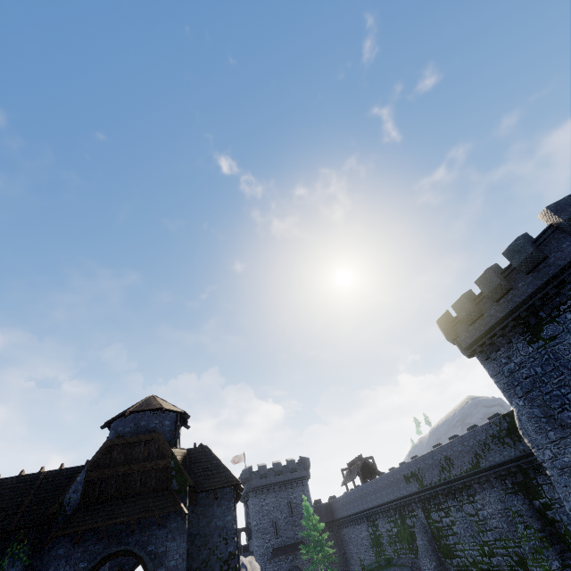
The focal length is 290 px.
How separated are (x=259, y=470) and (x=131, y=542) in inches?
1477

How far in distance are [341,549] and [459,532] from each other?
29434 millimetres

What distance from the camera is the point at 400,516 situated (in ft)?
107

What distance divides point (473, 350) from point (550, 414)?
510cm

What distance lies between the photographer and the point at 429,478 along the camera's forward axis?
2772cm

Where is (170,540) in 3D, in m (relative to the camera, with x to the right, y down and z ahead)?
(-5.95, 13.22, 14.82)

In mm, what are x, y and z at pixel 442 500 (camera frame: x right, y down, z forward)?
(14797, 20247, 26828)

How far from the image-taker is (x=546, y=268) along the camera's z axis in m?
15.7

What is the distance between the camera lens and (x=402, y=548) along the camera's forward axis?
105ft

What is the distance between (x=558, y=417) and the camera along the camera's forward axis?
51.2ft

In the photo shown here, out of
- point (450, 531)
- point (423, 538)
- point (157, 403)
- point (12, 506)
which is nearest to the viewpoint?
point (12, 506)

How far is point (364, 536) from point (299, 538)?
1017 centimetres

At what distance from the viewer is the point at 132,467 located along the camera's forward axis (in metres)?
16.5

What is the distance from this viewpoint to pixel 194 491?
58.9 ft

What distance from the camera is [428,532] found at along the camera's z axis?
2852 cm

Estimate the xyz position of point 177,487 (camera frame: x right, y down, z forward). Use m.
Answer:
(-6.21, 11.58, 16.36)

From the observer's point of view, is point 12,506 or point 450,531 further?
point 450,531

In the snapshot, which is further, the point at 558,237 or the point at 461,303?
the point at 461,303

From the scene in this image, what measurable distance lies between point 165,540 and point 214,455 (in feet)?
21.5

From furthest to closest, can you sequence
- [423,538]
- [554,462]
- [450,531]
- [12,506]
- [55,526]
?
[423,538]
[450,531]
[12,506]
[554,462]
[55,526]

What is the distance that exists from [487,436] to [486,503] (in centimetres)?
571

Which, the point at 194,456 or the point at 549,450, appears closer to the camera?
the point at 549,450

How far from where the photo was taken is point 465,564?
24.6 m
